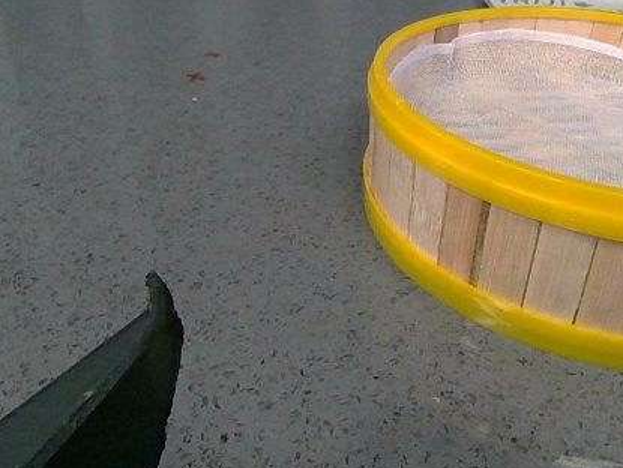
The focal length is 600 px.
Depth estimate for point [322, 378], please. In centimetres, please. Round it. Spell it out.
twenty centimetres
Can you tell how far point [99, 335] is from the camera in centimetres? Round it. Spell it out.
twenty-two centimetres
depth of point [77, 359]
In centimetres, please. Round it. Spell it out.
twenty-one centimetres
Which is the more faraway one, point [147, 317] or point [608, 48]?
point [608, 48]
